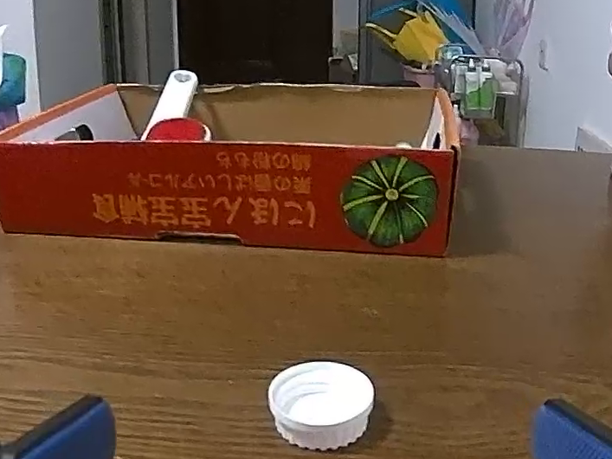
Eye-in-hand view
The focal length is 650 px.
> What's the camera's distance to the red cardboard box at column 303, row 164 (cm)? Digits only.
38.7
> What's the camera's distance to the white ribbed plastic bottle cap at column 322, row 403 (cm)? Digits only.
24.7
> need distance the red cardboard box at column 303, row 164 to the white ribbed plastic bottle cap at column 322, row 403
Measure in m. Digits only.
0.179
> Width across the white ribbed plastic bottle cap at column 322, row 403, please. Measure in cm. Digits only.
4.0
